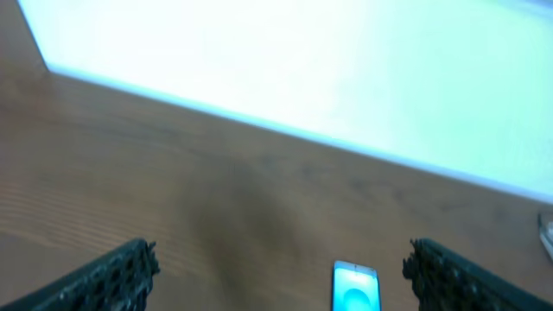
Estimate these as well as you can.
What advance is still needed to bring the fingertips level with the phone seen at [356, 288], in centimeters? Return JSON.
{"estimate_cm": 21.9}

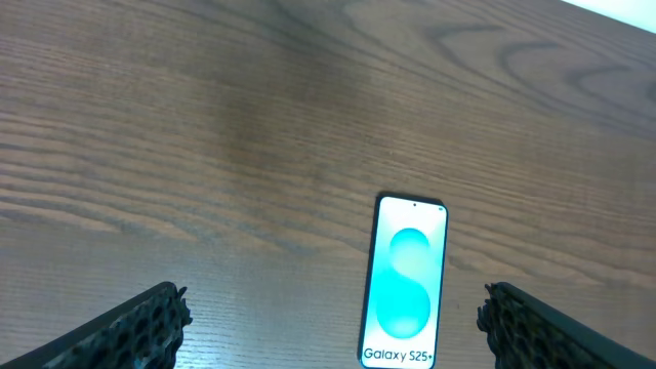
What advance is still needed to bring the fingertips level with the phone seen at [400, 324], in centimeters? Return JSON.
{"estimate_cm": 14.6}

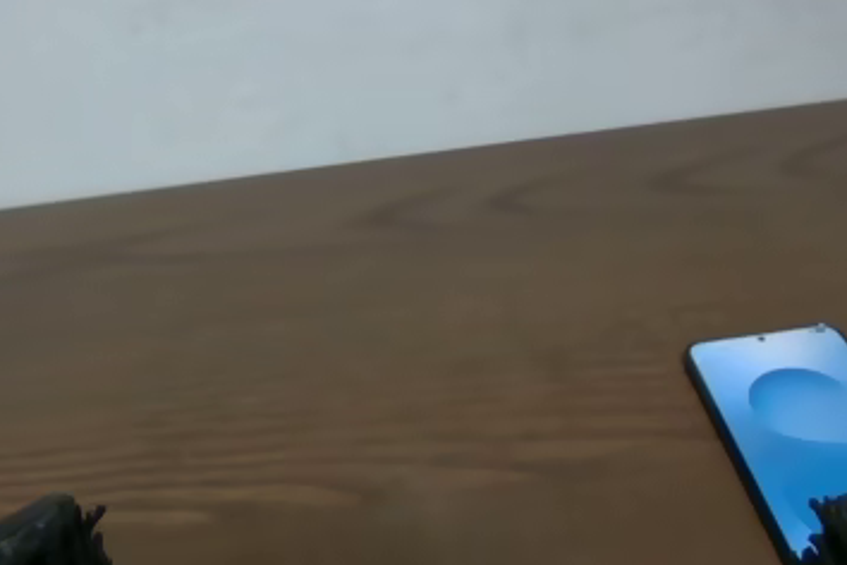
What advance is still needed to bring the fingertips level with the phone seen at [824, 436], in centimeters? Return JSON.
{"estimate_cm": 17.8}

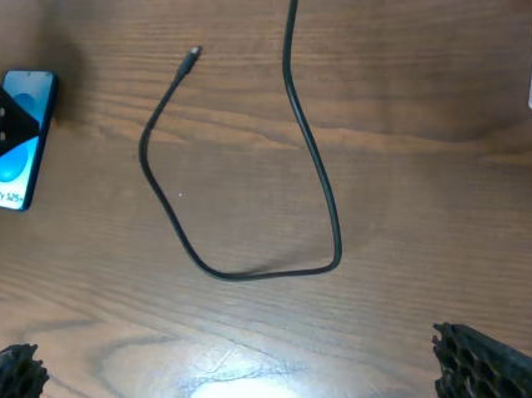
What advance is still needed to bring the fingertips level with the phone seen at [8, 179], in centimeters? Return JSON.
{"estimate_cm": 34.2}

